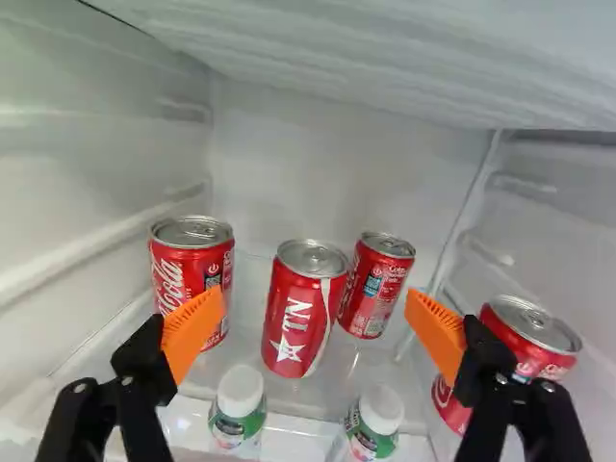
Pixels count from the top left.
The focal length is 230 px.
- camera to the red can located at (296, 322) distance pls
- The camera is 163 millimeters from the red can located at (296, 322).
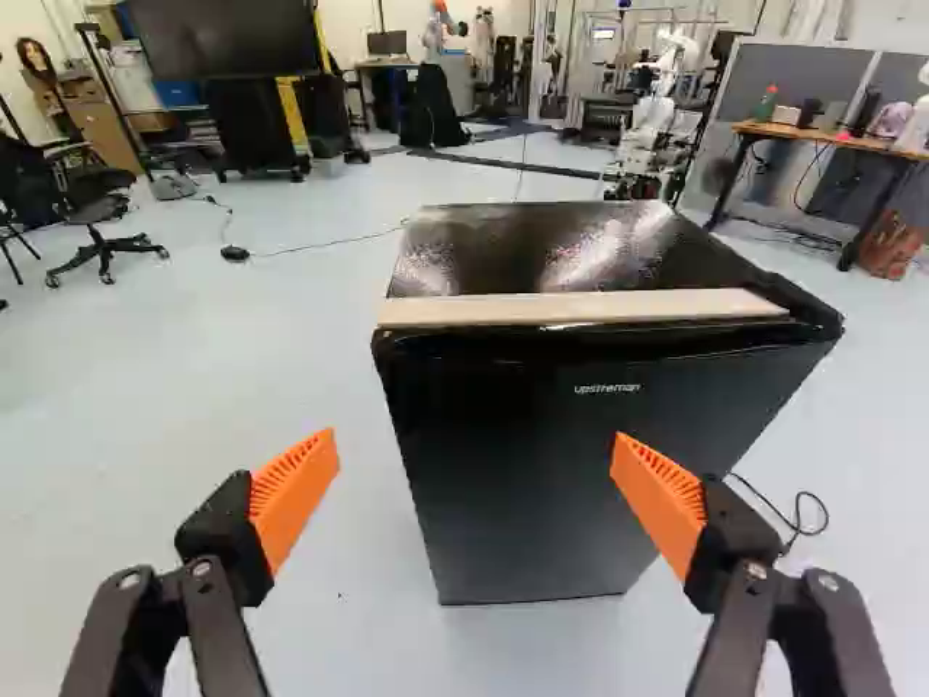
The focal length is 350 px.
- camera to the fridge located at (530, 450) distance pls
- The camera is 438 millimeters from the fridge located at (530, 450).
